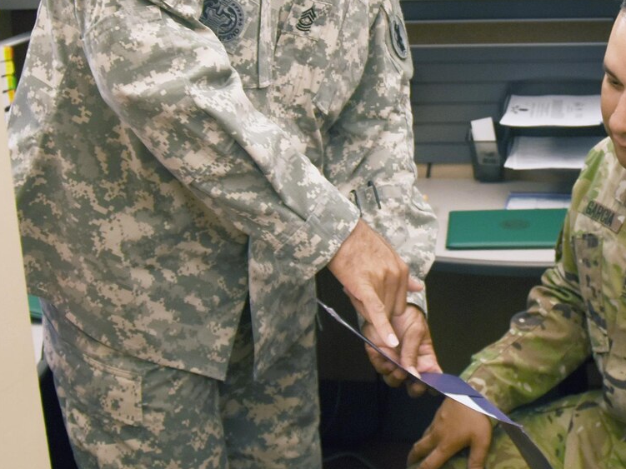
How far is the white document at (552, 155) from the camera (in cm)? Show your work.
Endpoints: (504, 166), (600, 139)
Real size ≈ 20.5 cm
Size in the image = sqrt((600 - 504)^2 + (166 - 139)^2) = 100 px
Focal length ≈ 930 px
Distance from the camera = focal length * real size / size in the image = 930 * 20.5 / 100 = 190.7 cm
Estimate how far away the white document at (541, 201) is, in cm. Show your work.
Endpoints: (506, 201), (570, 201)
Real size ≈ 12.8 cm
Size in the image = 570 - 506 = 64 px
Distance from the camera = focal length * real size / size in the image = 930 * 12.8 / 64 = 186.0 cm
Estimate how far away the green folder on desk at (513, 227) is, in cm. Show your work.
Endpoints: (446, 230), (562, 228)
Real size ≈ 21.1 cm
Size in the image = sqrt((562 - 446)^2 + (230 - 228)^2) = 116 px
Distance from the camera = focal length * real size / size in the image = 930 * 21.1 / 116 = 169.2 cm
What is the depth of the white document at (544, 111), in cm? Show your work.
Endpoints: (501, 118), (602, 117)
Real size ≈ 21.1 cm
Size in the image = sqrt((602 - 501)^2 + (118 - 117)^2) = 101 px
Distance from the camera = focal length * real size / size in the image = 930 * 21.1 / 101 = 194.3 cm
